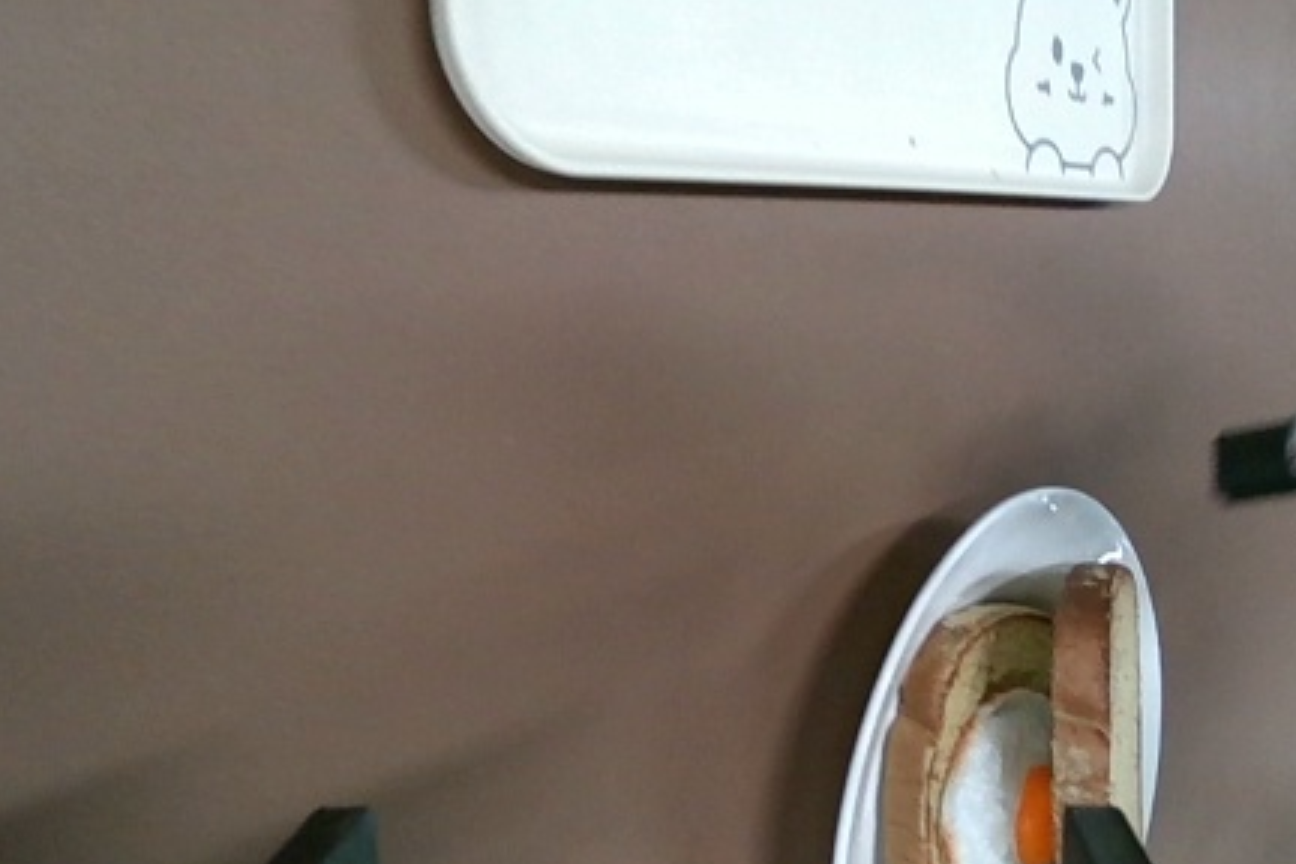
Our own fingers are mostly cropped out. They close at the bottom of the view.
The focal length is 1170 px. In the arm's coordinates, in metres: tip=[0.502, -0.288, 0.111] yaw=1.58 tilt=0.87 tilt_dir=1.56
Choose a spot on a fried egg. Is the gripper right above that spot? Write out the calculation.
Fried egg: pixel (1009, 814)
Going straight down, the gripper lands at: (317, 663)
Offset right in the picture ~ 0.220 m
Offset up in the picture ~ -0.106 m
Picture right, in the arm's axes = (cos(yaw), sin(yaw)) = (cos(1.58), sin(1.58)) = (-0.009, 1.000)
Picture up, in the arm's axes = (-sin(yaw), cos(yaw)) = (-1.000, -0.009)
Move = offset right * picture right + offset up * picture up = 0.220 * (-0.009, 1.000) + (-0.106) * (-1.000, -0.009) = (0.104, 0.221) m
Goal = tip + move = (0.502, -0.288) + (0.104, 0.221) = (0.606, -0.067) m
Distance to move = sqrt(0.104**2 + 0.221**2) = 0.244 m
Lined up (within 0.02 m)? 0.244 >= 0.02, so no
